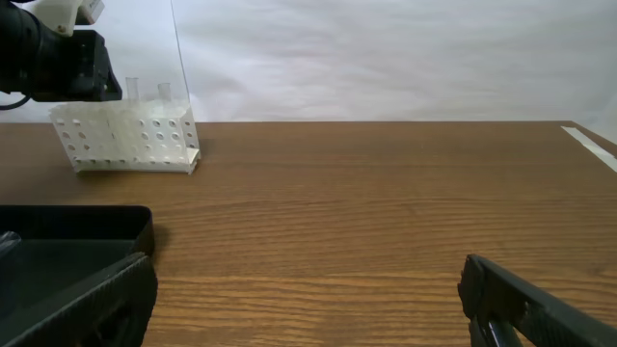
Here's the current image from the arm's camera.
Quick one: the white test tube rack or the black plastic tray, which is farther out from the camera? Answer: white test tube rack
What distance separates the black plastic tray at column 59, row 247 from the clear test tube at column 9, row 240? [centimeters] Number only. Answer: 4.8
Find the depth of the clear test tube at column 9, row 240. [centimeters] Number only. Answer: 32.5
